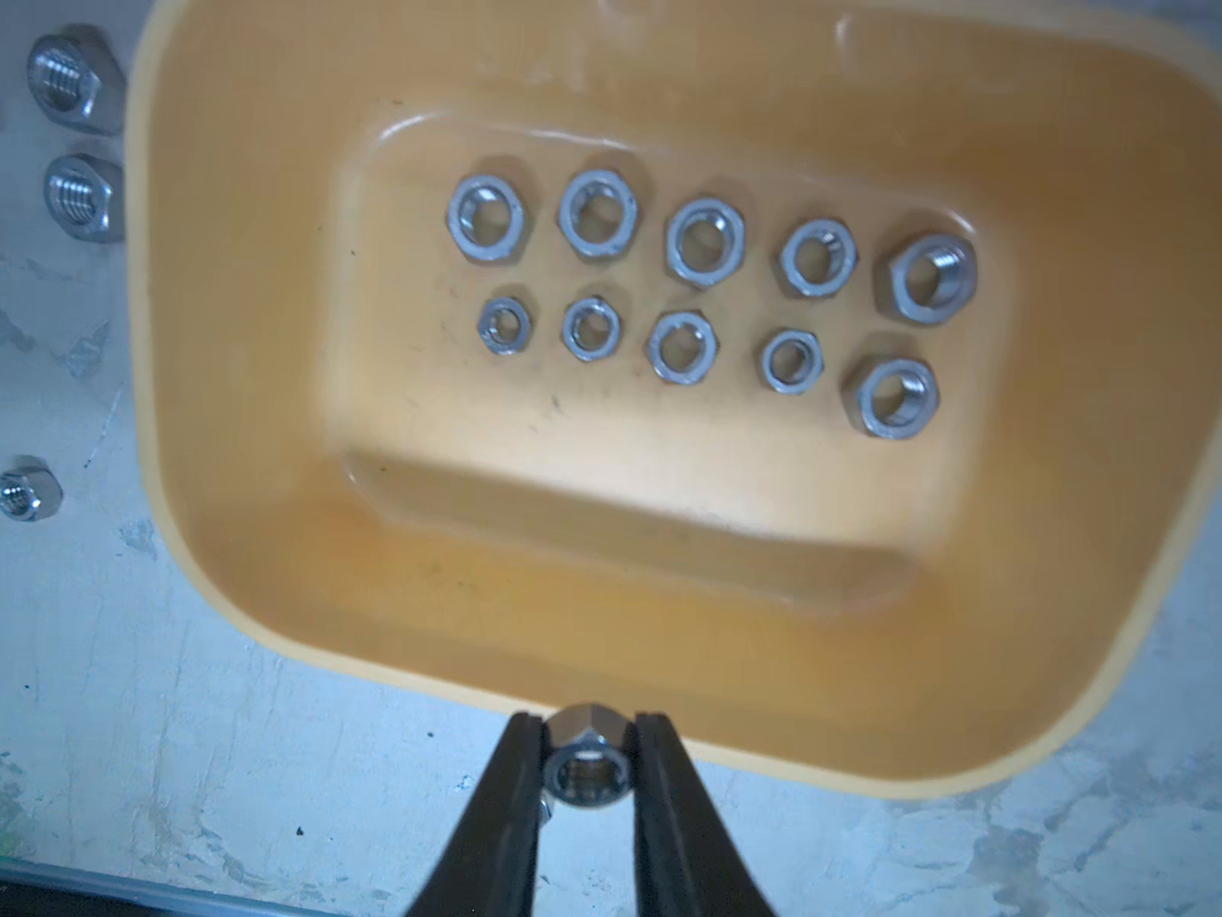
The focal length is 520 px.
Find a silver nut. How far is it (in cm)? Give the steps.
Position in the image: (942, 253)
Edge pixels: (875, 279), (977, 279)
Size in pixels = 977 - 875 = 102 px
Physical size ≈ 3.0 cm
Depth = focal length × physical size / size in pixels = 520 × 3.0 / 102 = 15.3 cm
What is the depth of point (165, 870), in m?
0.26
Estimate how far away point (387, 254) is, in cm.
18.3
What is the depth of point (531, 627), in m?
0.17
